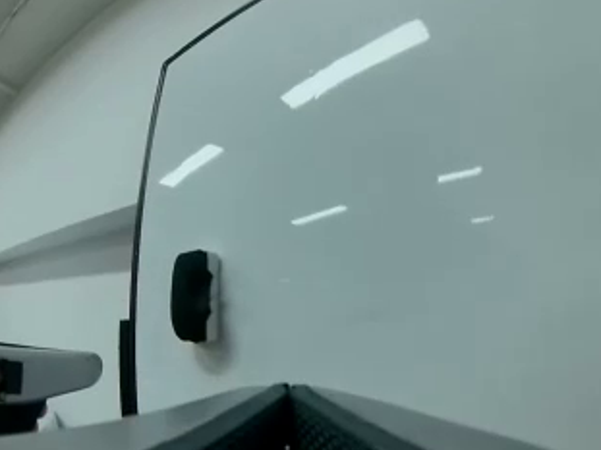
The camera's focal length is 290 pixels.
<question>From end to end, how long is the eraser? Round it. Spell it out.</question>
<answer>eleven centimetres</answer>
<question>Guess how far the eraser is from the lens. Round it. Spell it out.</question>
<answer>thirty-three centimetres</answer>
